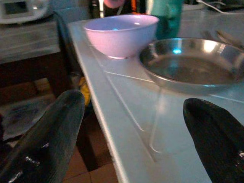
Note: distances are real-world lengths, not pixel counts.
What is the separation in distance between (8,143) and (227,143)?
3.281 ft

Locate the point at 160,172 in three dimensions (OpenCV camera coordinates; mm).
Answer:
(30, 63, 119)

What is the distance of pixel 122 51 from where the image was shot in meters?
0.271

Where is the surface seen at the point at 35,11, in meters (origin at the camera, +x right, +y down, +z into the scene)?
(-0.370, -0.341, 0.657)

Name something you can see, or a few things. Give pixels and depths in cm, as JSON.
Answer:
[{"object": "tabletop", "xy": [126, 111], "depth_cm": 18.0}]

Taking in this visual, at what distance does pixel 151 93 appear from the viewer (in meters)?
0.205

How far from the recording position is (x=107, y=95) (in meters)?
0.208

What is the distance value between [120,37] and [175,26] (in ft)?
0.484

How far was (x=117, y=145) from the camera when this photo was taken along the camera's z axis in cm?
14.3

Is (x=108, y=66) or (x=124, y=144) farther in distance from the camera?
(x=108, y=66)

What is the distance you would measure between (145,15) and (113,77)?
0.171m

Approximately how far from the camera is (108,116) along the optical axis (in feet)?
0.580

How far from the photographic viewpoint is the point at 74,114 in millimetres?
81

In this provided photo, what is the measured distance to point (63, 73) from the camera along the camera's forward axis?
46.4 centimetres

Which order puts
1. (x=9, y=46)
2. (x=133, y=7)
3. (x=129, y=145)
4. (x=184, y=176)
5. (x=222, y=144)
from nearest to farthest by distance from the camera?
(x=222, y=144), (x=184, y=176), (x=129, y=145), (x=9, y=46), (x=133, y=7)

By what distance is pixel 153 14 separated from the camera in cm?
32.7

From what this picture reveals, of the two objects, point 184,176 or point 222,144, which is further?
point 184,176

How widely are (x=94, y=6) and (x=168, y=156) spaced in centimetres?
76.7
